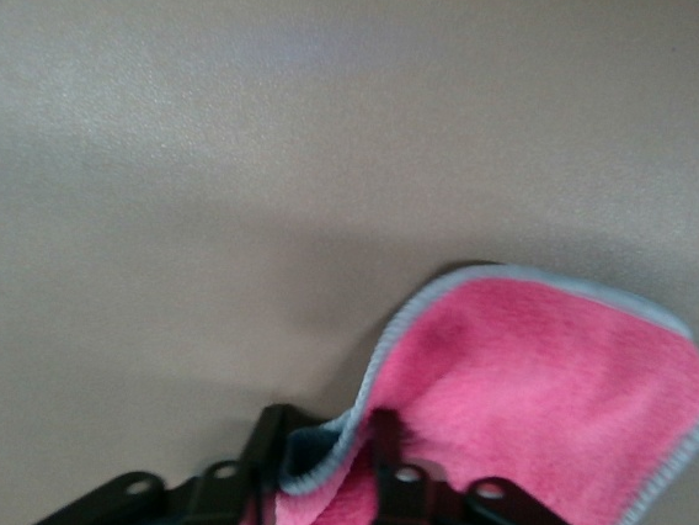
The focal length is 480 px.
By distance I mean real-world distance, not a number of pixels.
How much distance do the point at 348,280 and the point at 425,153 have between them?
4.6cm

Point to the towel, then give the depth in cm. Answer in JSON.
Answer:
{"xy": [542, 385], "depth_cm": 13.8}

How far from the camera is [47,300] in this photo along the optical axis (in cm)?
15.3

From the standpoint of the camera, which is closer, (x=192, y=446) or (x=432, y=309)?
(x=432, y=309)

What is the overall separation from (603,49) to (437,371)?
0.11m

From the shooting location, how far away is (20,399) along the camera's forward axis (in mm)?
157

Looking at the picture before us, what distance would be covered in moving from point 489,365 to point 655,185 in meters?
0.08

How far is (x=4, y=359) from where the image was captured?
0.509ft

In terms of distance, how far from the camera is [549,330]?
13.7 cm

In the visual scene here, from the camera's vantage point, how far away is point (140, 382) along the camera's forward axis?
15.6 cm

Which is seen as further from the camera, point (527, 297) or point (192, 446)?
point (192, 446)

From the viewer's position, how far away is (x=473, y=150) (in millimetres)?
146

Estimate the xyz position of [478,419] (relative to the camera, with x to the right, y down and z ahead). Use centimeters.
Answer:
(3.9, 4.7, 14.1)

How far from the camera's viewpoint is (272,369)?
155mm

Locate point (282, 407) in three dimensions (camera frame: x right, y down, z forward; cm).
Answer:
(-2.2, 4.7, 15.6)

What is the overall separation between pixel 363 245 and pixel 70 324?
97mm

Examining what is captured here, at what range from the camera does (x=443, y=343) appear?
0.14 m
